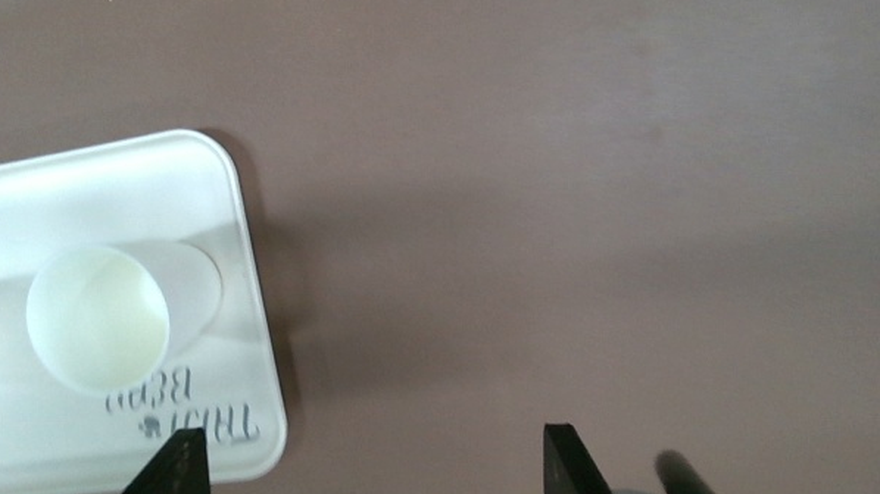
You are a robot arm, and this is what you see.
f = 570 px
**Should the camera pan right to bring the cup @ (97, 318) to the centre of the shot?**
no

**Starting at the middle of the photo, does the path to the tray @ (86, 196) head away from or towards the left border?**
towards

